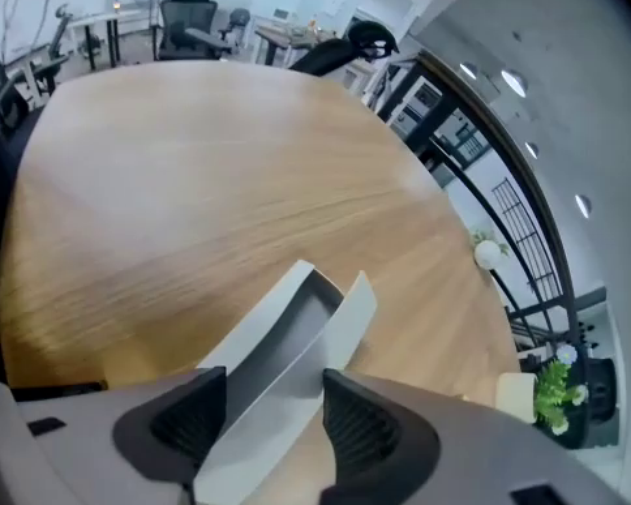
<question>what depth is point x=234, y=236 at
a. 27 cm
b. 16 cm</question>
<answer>b</answer>
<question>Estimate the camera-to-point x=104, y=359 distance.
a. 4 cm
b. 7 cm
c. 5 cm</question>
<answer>b</answer>
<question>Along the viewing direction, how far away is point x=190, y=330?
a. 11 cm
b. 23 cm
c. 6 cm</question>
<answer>a</answer>
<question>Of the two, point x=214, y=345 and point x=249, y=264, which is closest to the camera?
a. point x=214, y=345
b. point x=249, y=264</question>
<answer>a</answer>
